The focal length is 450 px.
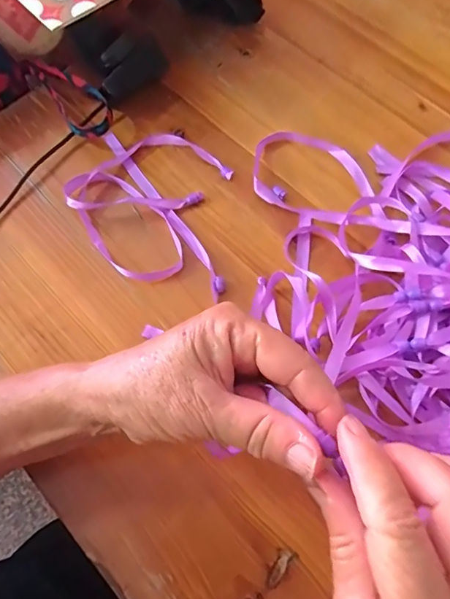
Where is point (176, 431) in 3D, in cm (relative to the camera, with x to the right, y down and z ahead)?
(-2.1, 5.9, 19.8)

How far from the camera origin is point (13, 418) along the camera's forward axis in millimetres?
249

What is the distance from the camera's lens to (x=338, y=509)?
0.588 feet

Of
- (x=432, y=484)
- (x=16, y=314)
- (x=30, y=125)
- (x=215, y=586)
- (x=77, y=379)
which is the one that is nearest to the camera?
(x=432, y=484)

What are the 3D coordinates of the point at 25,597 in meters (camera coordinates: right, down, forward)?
(-0.216, 0.324, 0.481)

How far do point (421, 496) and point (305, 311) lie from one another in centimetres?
18.4

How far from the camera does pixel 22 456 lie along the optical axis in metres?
0.262

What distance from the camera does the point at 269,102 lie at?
46.7cm

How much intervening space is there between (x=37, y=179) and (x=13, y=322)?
13.8 centimetres

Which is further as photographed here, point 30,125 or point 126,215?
point 30,125

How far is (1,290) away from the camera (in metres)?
0.372

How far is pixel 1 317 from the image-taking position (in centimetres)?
36.5

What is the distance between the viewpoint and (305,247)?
373 mm

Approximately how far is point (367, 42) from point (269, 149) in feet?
0.584

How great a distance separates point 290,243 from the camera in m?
0.375

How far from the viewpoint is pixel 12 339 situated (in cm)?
35.9

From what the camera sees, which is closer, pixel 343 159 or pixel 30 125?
pixel 343 159

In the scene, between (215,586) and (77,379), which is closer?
(77,379)

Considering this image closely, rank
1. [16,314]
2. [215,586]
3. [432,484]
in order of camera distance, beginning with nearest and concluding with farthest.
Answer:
1. [432,484]
2. [215,586]
3. [16,314]

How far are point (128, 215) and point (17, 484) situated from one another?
90.3 centimetres

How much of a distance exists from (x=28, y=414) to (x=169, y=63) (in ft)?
1.187

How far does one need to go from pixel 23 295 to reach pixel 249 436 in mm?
256

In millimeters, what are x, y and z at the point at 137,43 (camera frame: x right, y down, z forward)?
(-79, -231, 419)
